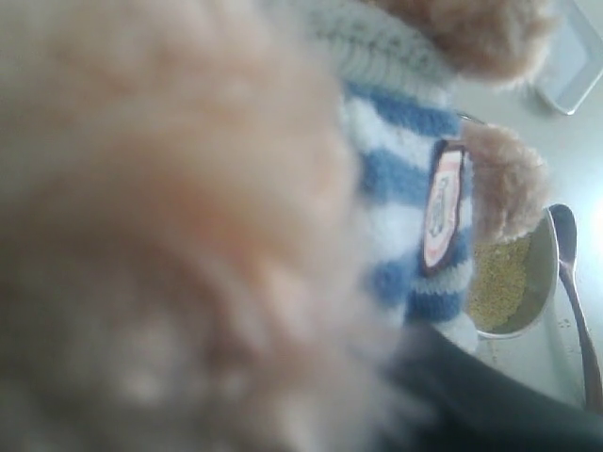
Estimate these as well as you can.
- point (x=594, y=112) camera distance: 0.52 meters
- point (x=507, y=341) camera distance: 0.34 meters
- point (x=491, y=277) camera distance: 0.28 meters
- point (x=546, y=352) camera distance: 0.36 meters
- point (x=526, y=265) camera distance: 0.29 meters
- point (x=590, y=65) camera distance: 0.55 meters
